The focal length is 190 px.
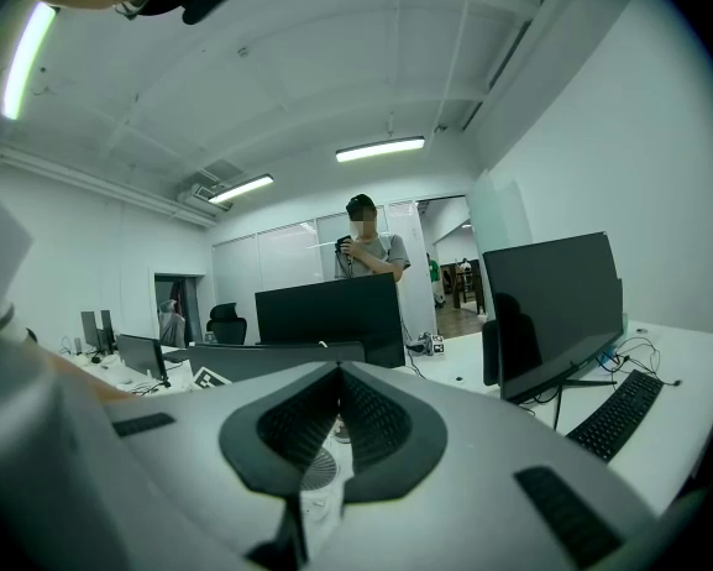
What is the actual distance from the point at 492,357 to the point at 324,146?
360.0 centimetres

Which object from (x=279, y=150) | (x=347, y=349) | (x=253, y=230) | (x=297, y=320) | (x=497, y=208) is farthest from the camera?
(x=253, y=230)

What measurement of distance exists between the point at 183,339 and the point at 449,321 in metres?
4.625

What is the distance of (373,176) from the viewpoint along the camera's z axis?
2.789 meters

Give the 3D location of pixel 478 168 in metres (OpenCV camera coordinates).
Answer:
(2.138, -1.957, 2.566)

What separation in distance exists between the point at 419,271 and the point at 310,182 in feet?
7.733

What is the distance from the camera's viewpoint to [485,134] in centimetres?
202.2

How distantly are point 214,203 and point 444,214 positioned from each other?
423.0 centimetres

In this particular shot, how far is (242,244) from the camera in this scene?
3.110m

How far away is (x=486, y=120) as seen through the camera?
184.9 centimetres

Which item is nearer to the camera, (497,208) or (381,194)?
(497,208)

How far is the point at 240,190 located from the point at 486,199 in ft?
11.448

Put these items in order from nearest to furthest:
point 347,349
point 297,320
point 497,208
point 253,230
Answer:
1. point 347,349
2. point 297,320
3. point 497,208
4. point 253,230

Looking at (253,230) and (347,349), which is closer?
(347,349)

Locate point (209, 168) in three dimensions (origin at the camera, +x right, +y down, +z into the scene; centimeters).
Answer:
(-262.7, -207.6, 240.5)

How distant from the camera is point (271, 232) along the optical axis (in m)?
3.027

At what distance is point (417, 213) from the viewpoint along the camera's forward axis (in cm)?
272.6

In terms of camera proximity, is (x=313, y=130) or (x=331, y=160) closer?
(x=313, y=130)

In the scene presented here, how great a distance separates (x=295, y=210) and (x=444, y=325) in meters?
3.514

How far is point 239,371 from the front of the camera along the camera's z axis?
0.614 metres

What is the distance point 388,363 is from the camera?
0.691 meters

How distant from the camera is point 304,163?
2.901 metres

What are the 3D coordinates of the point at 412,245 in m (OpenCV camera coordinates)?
(0.848, -0.603, 2.746)
